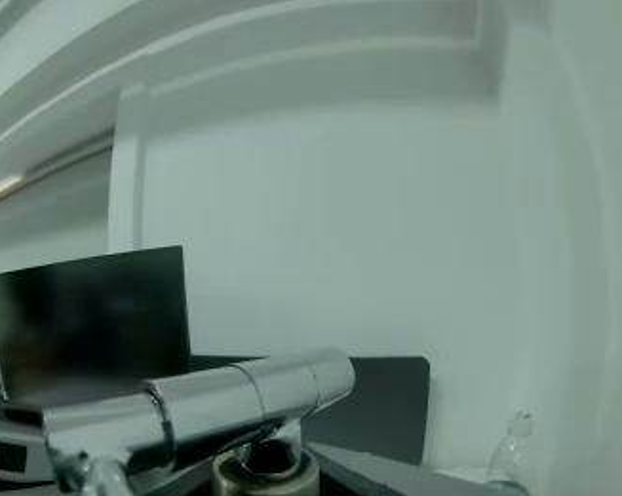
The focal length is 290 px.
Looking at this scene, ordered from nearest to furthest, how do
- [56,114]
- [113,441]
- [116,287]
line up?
[113,441]
[116,287]
[56,114]

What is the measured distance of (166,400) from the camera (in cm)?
6.5

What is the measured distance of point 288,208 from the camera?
597 millimetres

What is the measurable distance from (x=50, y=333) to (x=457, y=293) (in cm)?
79.6

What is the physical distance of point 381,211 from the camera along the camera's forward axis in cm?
57.3

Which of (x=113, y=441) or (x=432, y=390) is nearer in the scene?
(x=113, y=441)

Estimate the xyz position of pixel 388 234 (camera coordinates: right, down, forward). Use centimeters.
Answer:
(15.2, -2.8, 56.5)

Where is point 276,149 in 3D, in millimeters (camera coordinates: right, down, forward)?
(-71, -217, 620)

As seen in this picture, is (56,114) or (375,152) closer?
(375,152)

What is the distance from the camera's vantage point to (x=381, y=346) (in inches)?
20.98

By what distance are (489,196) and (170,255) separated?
60.1 cm

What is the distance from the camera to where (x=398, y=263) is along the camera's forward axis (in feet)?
1.819

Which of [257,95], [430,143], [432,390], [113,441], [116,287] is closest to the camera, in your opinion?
[113,441]

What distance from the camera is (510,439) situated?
26.2cm

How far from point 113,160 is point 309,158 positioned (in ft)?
1.709

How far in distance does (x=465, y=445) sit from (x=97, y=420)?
0.668 meters

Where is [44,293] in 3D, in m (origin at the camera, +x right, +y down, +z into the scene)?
(-0.509, 0.070, 0.412)

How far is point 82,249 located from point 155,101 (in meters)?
0.589

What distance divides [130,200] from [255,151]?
1.094 ft

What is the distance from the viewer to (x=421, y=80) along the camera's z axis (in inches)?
23.86

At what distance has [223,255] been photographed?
0.600 m

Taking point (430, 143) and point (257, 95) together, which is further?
point (257, 95)

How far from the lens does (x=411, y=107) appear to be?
59.9 cm
